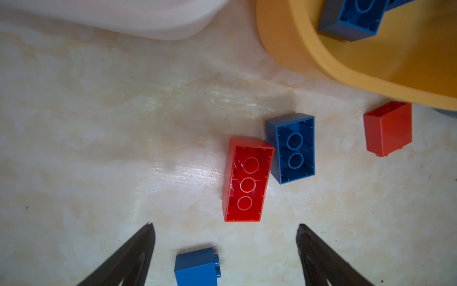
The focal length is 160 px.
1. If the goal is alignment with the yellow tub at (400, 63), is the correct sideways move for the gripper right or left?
Right.
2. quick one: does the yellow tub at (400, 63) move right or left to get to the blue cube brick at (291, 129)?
Left.
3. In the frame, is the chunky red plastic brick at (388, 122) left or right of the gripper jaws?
Right.
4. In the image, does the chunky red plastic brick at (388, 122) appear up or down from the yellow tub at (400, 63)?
Down.
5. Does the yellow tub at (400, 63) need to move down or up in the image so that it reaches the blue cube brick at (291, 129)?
Down.
